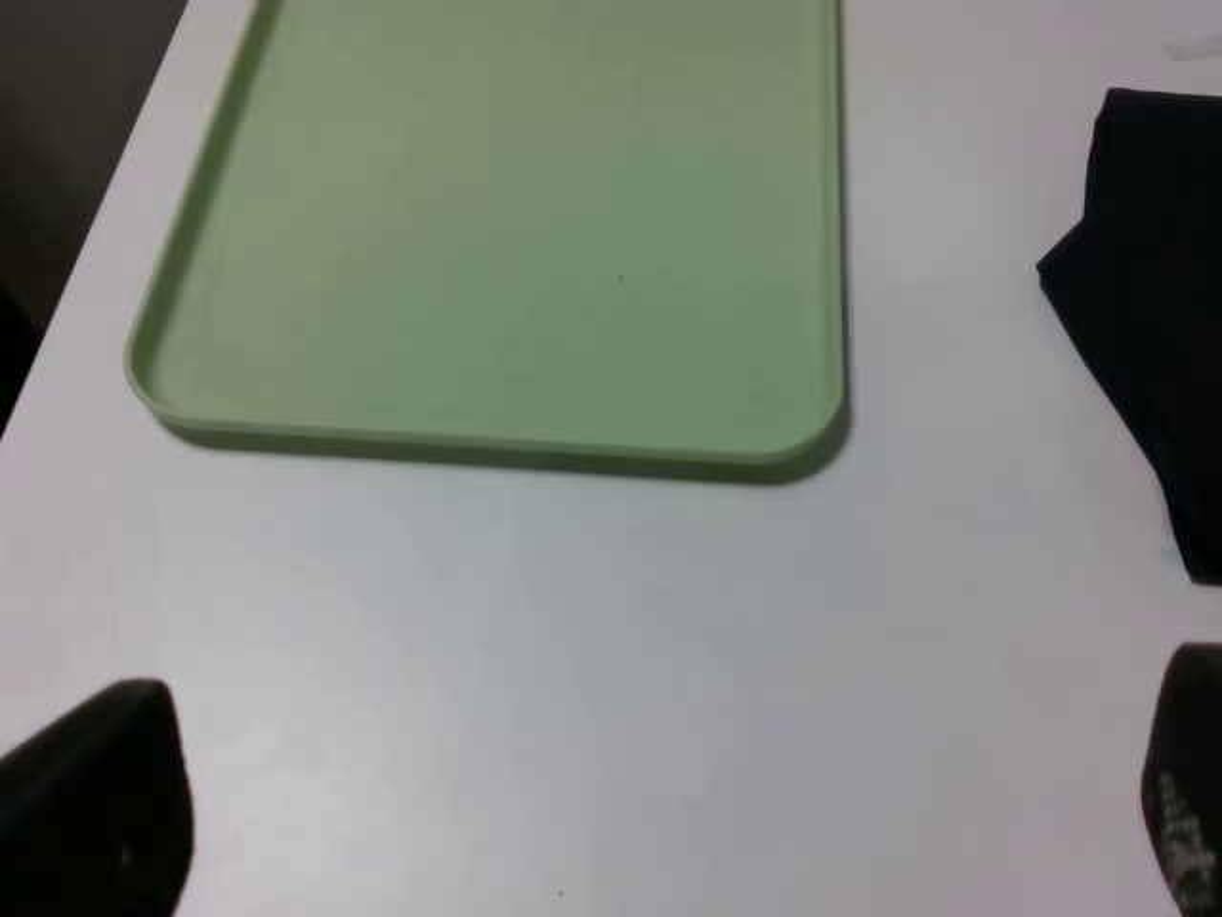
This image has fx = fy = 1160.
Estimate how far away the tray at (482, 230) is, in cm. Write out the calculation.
Real size ≈ 27.1 cm
Edges: (168, 239), (839, 239)
Size in pixels = 839 − 168 = 671 px
Distance from the camera = focal length × real size / size in pixels = 1160 × 27.1 / 671 = 46.8 cm
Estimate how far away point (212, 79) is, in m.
0.538
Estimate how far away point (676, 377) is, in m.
0.440
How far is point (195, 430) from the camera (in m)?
0.433
